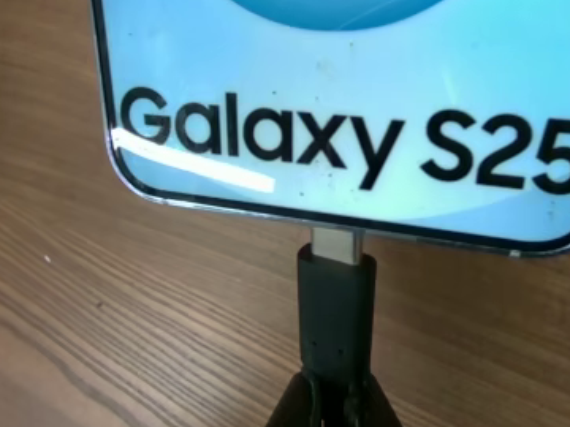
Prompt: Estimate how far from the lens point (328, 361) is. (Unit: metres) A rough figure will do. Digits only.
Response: 0.09

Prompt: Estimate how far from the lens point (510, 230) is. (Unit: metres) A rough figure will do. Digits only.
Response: 0.06

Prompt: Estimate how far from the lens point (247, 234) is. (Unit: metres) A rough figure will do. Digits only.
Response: 0.37

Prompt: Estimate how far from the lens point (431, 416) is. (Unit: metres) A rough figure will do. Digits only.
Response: 0.31

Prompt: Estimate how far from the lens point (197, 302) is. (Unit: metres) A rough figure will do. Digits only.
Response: 0.39

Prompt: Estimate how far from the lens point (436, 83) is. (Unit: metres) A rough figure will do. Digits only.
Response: 0.06

